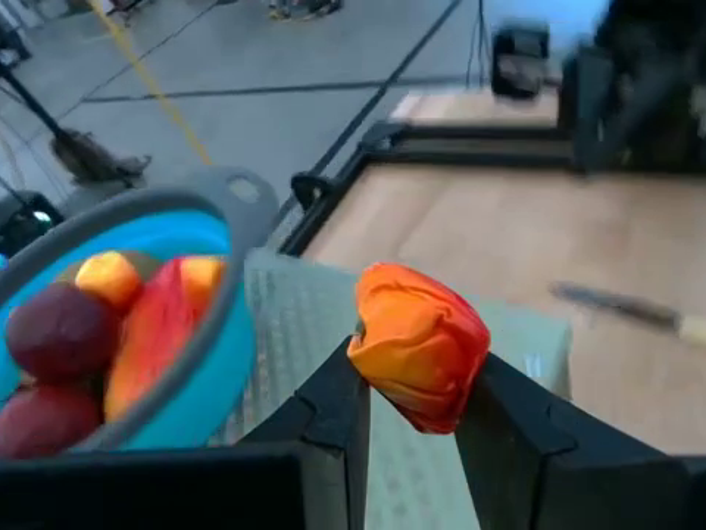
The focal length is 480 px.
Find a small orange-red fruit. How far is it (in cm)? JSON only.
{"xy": [422, 342], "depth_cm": 8.4}
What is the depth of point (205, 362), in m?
0.210
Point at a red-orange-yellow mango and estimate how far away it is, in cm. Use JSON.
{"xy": [163, 331], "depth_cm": 24.1}
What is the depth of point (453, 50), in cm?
270.7
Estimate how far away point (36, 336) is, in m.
0.218
